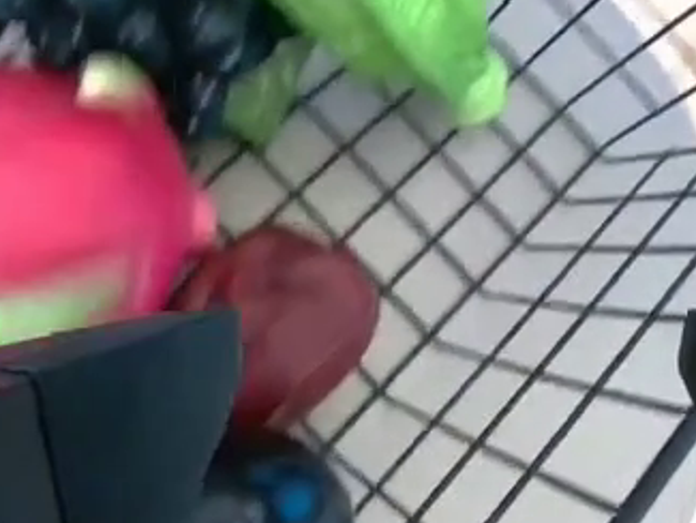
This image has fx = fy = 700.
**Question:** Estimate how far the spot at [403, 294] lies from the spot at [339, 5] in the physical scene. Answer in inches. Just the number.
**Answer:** 5.0

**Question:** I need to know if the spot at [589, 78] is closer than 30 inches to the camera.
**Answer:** Yep

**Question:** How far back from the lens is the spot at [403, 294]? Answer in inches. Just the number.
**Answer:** 11.3

